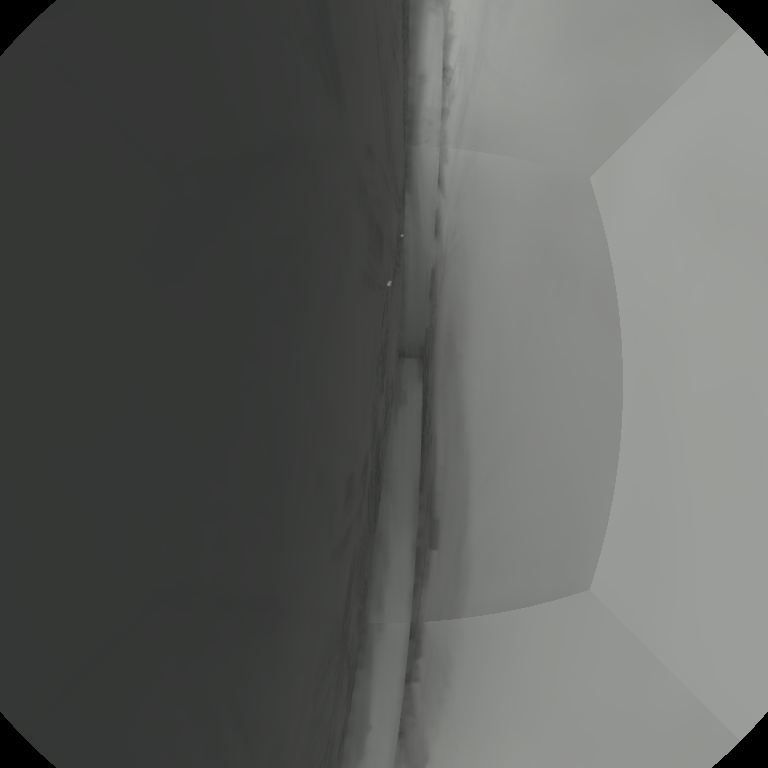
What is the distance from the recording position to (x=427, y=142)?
1.14 m

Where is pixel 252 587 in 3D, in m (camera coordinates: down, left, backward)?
(0.101, 0.065, -0.117)

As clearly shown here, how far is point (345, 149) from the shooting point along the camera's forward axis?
21.1 cm

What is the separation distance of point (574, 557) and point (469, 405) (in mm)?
320

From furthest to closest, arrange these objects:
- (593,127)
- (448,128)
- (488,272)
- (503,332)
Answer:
(448,128) → (488,272) → (503,332) → (593,127)

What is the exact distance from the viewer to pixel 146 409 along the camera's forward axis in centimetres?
6.2

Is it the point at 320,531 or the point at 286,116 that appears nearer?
the point at 286,116

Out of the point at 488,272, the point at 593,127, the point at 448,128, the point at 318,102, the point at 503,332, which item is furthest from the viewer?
the point at 448,128

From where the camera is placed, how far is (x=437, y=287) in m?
1.13

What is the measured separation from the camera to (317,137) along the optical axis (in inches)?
5.77

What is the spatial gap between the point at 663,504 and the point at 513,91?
362 millimetres

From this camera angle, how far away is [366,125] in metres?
0.27

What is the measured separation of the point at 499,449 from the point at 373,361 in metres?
0.35

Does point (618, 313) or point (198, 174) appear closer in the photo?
point (198, 174)

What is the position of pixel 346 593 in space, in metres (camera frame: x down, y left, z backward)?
(0.348, 0.062, -0.420)

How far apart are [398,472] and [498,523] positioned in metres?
1.10

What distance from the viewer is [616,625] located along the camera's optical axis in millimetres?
67

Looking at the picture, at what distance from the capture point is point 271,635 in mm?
131

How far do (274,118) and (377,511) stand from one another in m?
1.15

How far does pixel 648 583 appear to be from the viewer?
0.201 feet

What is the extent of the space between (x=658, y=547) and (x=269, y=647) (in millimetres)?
203

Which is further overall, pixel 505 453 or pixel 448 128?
pixel 448 128

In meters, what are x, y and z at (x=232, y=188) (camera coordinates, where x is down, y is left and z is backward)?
(-0.070, 0.054, -0.084)
